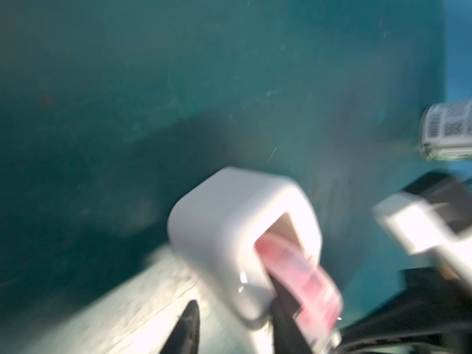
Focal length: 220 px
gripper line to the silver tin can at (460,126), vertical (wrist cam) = 0.5 cm up
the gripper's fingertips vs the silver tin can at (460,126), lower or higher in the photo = Lower
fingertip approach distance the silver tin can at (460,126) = 20.0 cm
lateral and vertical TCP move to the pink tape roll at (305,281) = 3.0 cm to the right; 0.3 cm up
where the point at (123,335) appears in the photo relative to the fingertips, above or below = Below
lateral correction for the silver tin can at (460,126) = Right
